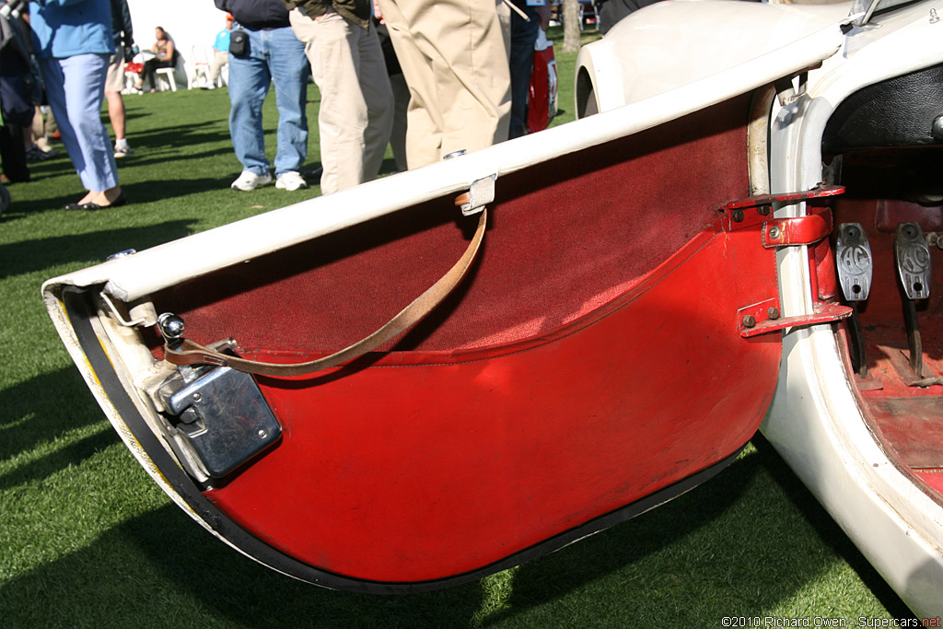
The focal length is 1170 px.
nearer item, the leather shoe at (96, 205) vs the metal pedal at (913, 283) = The metal pedal
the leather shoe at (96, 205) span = 0.23 metres
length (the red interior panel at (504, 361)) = 0.75 metres
